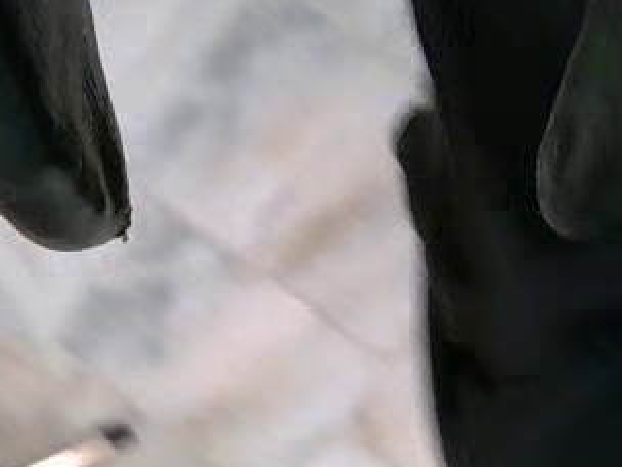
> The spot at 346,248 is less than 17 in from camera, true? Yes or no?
no
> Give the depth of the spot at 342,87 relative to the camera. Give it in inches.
34.2 in
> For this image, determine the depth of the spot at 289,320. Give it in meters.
0.940 m
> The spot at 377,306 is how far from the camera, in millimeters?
913 mm
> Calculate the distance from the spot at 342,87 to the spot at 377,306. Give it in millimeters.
241 mm
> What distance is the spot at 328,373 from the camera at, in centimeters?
94.6 cm
